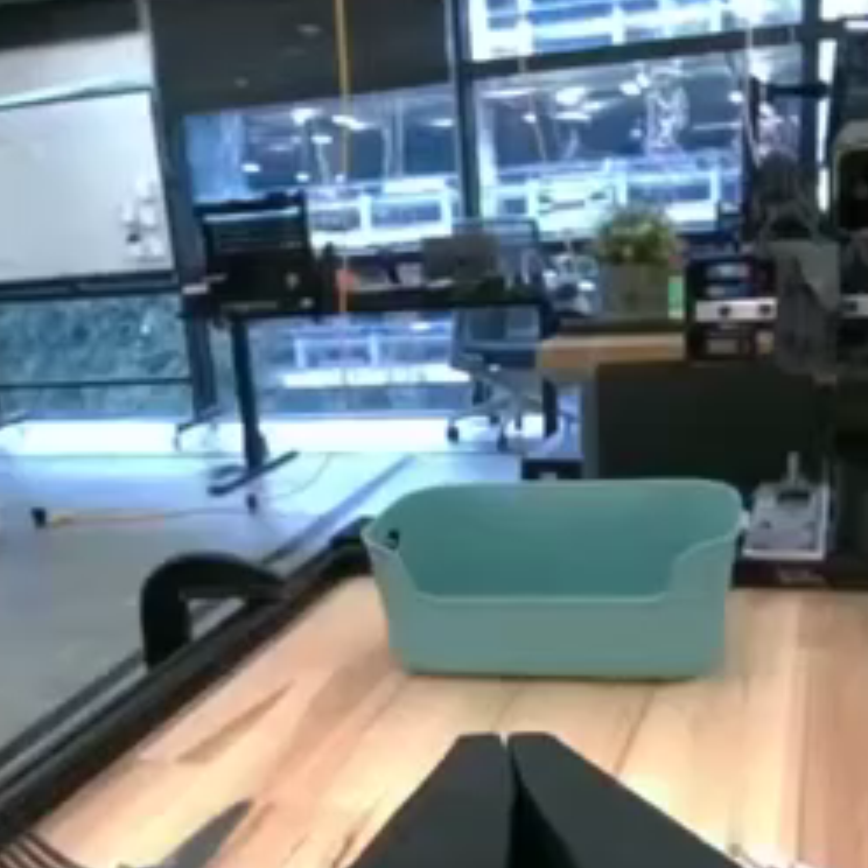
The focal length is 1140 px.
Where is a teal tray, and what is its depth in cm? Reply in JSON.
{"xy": [572, 607], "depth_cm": 59.4}
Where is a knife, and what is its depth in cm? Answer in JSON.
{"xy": [197, 852], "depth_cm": 47.3}
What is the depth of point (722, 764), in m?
0.507
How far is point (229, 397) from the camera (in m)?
5.021
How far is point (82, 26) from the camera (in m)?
4.645
